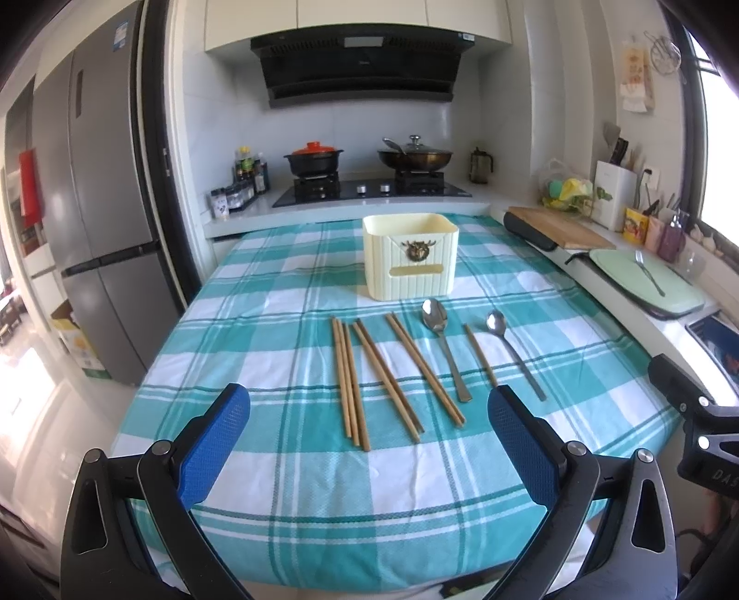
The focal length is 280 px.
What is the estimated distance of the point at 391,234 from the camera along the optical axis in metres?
0.569

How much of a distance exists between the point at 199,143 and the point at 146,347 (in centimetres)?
95.1

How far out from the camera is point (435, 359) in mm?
387

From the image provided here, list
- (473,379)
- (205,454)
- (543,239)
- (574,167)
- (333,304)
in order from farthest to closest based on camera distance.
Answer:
(574,167)
(543,239)
(333,304)
(473,379)
(205,454)

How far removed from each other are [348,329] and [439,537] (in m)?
0.330

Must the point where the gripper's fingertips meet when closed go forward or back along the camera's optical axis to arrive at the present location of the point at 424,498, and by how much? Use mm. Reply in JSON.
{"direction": "forward", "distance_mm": 91}

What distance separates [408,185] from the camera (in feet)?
3.550

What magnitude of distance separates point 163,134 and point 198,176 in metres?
0.228

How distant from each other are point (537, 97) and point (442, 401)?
118.5cm

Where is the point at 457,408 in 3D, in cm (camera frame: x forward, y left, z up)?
(31.0, -10.7, -12.1)

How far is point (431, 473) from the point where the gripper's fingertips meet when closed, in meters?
0.187

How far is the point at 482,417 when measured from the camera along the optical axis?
297 millimetres

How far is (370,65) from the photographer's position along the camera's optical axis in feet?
3.051

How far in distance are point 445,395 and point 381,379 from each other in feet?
0.282

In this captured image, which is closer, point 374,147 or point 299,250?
point 299,250

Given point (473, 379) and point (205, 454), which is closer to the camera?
point (205, 454)

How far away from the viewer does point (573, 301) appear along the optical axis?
48.2cm

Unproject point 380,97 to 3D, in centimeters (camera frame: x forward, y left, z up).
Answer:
(108.8, -6.3, 98.3)

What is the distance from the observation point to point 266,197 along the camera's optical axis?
1.159 meters

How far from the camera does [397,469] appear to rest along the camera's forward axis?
0.253 meters

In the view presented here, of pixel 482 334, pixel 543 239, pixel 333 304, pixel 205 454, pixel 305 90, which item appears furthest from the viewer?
pixel 305 90

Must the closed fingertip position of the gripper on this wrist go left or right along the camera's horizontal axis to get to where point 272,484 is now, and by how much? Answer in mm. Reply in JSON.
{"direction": "left", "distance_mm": 96}

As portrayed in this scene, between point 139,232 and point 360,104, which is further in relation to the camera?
point 360,104

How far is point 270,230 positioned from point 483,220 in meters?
0.733

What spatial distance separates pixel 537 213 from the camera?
74.9 cm

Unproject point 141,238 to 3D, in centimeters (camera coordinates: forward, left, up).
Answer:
(79.2, 84.0, 24.9)

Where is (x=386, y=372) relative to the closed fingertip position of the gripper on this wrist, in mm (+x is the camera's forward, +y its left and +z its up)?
(237, -25, -53)
